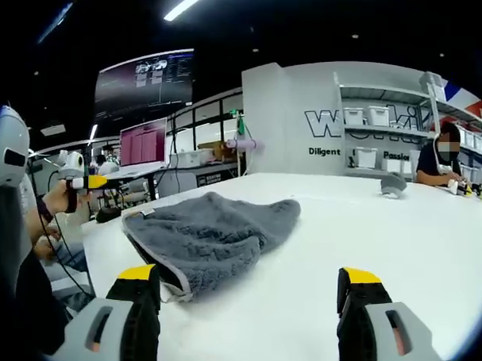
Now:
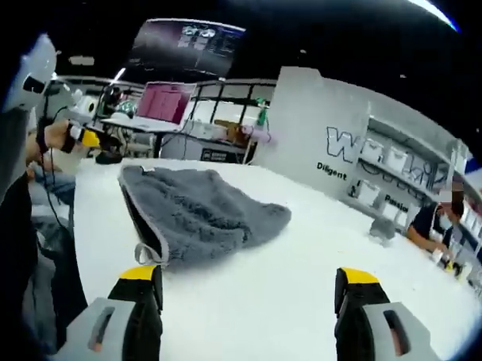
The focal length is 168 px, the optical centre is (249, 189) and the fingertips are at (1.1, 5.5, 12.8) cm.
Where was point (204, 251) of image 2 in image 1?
[223, 269]
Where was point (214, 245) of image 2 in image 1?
[233, 260]
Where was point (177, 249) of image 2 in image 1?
[195, 276]
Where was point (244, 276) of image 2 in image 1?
[271, 281]
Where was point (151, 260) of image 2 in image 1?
[175, 295]
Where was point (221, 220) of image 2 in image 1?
[231, 235]
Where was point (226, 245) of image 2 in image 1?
[245, 256]
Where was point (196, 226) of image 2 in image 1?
[209, 249]
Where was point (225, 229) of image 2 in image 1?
[239, 241]
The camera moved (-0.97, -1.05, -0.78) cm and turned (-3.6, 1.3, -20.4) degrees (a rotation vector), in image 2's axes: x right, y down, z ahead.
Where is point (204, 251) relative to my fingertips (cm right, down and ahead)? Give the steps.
Same point in image 1: (223, 269)
Lens distortion: too large to triangulate
Depth by eye: about 18.4 cm
Right of the camera: about -5.3 cm
Down from the camera: about 7.4 cm
From the fingertips = (right, down, depth) - fingertips = (-5.3, 7.4, 18.4) - (1.1, 5.5, 12.8) = (-6.4, 1.9, 5.6) cm
Between the fingers? no
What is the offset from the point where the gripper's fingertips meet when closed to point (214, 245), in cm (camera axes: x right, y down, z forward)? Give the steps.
Same point in image 1: (233, 260)
Lens distortion: small
Without the rotation = (233, 260) rotated by (3.6, -1.3, 20.4) degrees = (208, 238)
Shift in y = 238 - 245 = -7 px, too small to triangulate
Depth by eye: about 20.5 cm
Right of the camera: about -4.5 cm
Down from the camera: about 7.2 cm
From the fingertips = (right, down, depth) - fingertips = (-4.5, 7.2, 20.5) - (1.1, 5.5, 12.8) = (-5.6, 1.7, 7.7) cm
Between the fingers? no
